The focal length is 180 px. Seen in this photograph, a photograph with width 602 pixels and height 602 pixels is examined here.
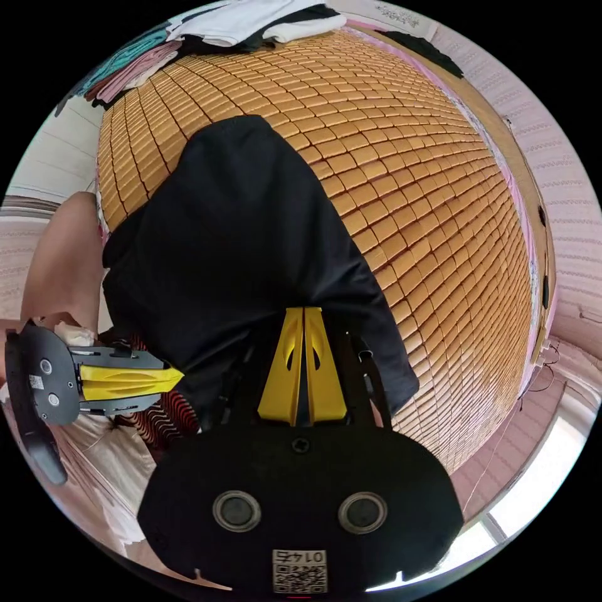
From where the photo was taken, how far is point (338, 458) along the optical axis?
4.0 cm

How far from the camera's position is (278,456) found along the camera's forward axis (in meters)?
0.041

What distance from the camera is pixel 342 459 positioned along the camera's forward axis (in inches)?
1.55

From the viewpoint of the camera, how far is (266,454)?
1.61 inches

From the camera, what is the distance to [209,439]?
0.043 m

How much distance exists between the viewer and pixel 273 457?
4.0 cm

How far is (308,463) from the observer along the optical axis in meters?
0.039

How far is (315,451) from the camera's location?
42 millimetres
